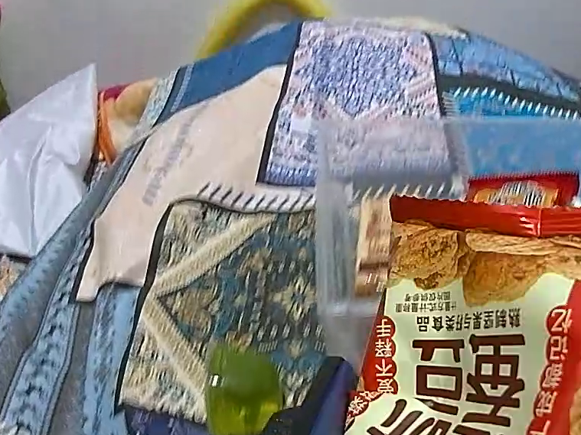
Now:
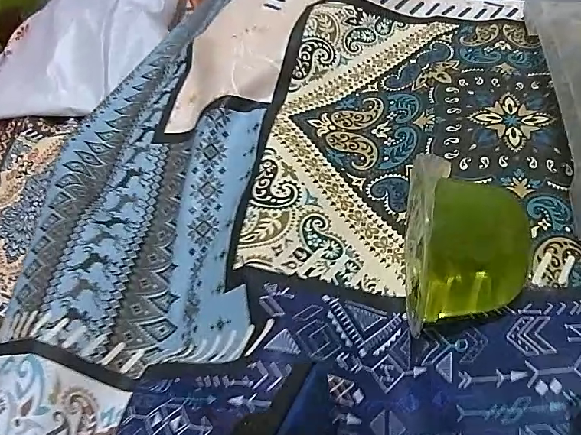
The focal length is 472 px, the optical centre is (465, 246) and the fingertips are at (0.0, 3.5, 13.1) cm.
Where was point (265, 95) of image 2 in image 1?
[139, 278]
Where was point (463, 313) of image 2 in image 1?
out of view
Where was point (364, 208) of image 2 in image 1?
[198, 365]
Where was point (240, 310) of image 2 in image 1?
[122, 428]
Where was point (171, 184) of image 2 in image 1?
[82, 338]
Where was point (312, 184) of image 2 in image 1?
[166, 347]
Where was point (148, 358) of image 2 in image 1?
out of view
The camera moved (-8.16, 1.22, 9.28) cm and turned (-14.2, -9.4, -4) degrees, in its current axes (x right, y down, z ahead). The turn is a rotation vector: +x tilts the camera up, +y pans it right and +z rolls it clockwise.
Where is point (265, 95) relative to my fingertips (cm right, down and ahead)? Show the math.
Same point in image 1: (139, 278)
Lens distortion: too large to triangulate
Depth ≈ 21.4 cm
Right of the camera ≈ -10.1 cm
Down from the camera ≈ -7.6 cm
Offset = (right, down, depth) - fingertips = (-10.1, -7.6, 21.4) - (0.0, 3.5, 13.1) = (-10.1, -11.1, 8.3) cm
Is that point where the fingertips would close? no
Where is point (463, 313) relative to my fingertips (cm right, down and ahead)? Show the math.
Same point in image 1: out of view, so can't triangulate
Depth ≈ 15.3 cm
Right of the camera = (x - centre x) × depth / focal length = (463 - 465) × 15.3 / 472 = -0.1 cm
Down from the camera = (y - centre y) × depth / focal length = (313 - 246) × 15.3 / 472 = 2.2 cm
Offset = (right, down, depth) - fingertips = (-0.1, 2.2, 15.3) - (0.0, 3.5, 13.1) = (-0.1, -1.3, 2.2) cm
Is that point where the fingertips would close? no
